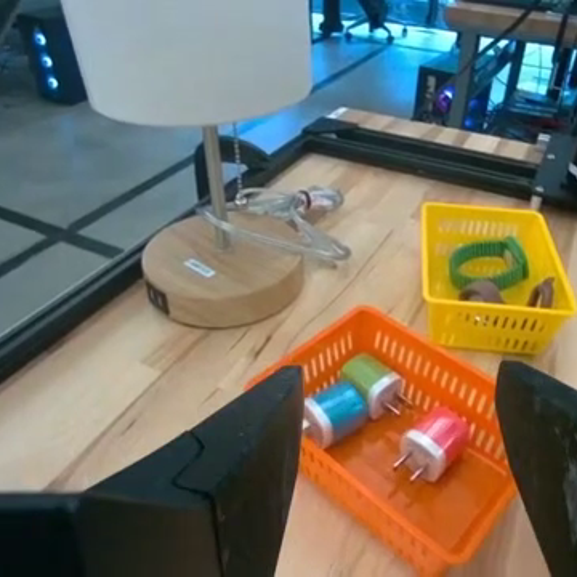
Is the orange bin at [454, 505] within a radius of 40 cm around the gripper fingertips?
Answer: Yes
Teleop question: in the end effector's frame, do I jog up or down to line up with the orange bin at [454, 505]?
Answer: Down
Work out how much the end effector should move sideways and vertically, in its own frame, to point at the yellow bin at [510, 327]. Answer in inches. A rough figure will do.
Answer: Right by 4 in, down by 4 in
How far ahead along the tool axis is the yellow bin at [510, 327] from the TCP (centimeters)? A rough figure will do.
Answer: 27 cm
